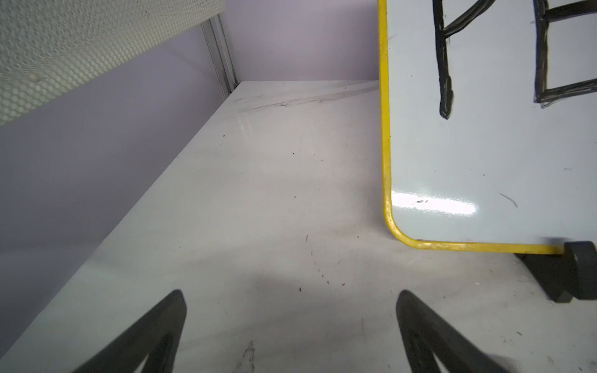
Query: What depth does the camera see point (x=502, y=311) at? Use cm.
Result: Roughly 13.7 cm from the viewpoint.
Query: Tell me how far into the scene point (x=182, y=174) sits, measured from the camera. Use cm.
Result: Maybe 26.8 cm.
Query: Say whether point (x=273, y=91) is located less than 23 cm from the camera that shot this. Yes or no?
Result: no
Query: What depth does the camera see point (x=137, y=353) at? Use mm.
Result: I'd say 67 mm.
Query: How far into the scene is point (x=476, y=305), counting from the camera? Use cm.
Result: Maybe 14.1 cm.
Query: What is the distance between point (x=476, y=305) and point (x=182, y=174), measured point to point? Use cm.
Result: Around 30.8 cm, point to point.
